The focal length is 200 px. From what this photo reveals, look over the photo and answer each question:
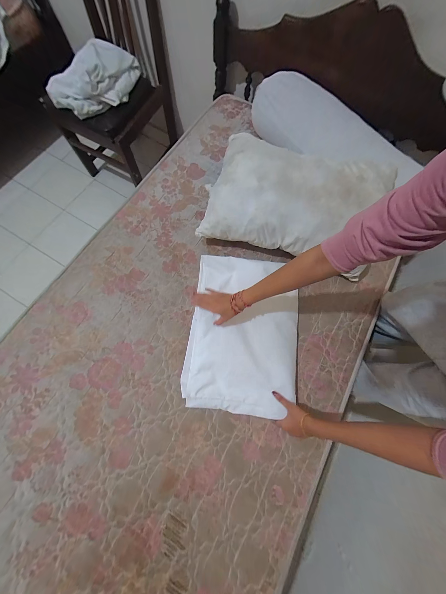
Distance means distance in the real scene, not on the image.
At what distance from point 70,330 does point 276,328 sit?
25.07 inches

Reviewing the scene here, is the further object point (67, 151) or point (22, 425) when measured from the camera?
point (67, 151)

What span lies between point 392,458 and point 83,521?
28.00 inches

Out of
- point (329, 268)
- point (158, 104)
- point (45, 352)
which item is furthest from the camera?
point (158, 104)

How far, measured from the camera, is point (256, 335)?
61.9 cm

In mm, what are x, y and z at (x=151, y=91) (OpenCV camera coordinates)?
(-375, -1075, 1042)

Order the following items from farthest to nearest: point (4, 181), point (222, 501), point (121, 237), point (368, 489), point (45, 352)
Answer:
point (4, 181) → point (368, 489) → point (121, 237) → point (45, 352) → point (222, 501)

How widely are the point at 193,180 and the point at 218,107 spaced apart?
1.305 ft

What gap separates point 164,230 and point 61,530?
87.1cm

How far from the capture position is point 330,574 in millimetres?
769

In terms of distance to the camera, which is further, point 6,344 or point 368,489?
point 368,489

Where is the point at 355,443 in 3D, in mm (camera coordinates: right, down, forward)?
(261, 287, 392)

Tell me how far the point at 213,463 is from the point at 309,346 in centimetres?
43.6

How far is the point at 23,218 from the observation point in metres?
1.263

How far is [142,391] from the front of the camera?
59.1cm

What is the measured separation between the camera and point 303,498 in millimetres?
527

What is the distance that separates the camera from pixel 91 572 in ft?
1.535

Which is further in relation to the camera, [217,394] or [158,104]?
[158,104]

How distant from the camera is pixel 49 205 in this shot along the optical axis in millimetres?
1321

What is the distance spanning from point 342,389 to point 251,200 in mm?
625

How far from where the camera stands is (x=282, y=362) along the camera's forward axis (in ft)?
1.965

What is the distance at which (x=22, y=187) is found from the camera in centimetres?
134.4

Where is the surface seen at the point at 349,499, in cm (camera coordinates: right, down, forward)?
(53.8, 85.9, 84.8)
